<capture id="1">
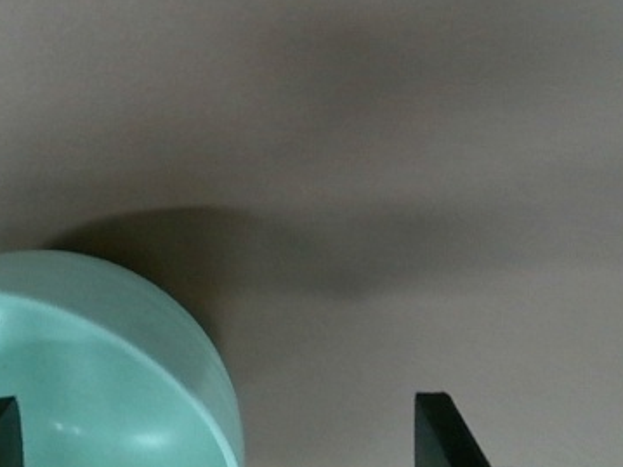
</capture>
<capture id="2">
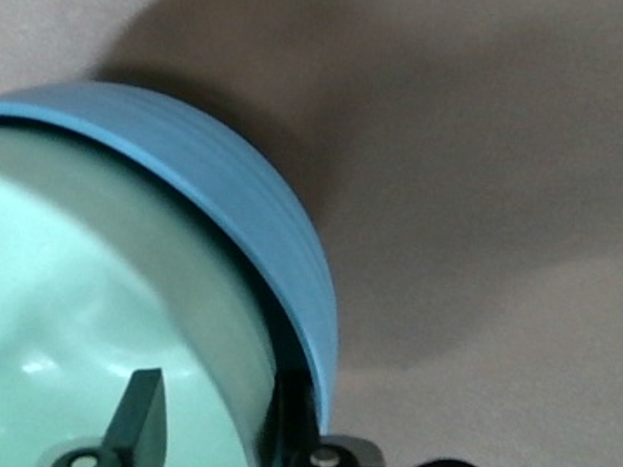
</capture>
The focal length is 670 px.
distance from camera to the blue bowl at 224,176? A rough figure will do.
0.15 m
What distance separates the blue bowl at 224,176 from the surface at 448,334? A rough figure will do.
0.10 m
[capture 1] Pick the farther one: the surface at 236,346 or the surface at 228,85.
the surface at 236,346
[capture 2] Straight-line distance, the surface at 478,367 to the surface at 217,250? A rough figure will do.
0.11 m
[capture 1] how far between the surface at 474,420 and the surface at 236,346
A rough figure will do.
0.09 m
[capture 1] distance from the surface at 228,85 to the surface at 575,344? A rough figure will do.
0.14 m
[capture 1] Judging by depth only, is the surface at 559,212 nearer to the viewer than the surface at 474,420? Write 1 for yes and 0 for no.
1
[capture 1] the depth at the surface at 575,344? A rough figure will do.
0.23 m
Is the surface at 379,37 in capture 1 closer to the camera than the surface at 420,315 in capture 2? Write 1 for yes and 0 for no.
1
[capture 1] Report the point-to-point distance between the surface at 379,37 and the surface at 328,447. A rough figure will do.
0.16 m
